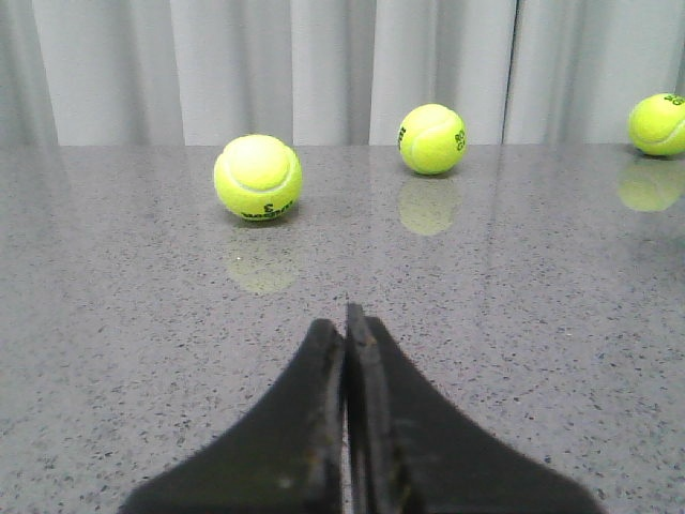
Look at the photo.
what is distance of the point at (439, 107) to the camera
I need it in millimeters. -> 525 mm.
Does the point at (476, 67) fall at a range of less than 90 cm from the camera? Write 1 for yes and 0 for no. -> 1
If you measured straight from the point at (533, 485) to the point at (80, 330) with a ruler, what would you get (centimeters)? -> Just about 28 cm.
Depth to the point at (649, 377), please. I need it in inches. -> The point at (649, 377) sits about 10 in away.
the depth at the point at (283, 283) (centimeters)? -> 33 cm, roughly.
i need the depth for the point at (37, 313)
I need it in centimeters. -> It's roughly 31 cm from the lens.
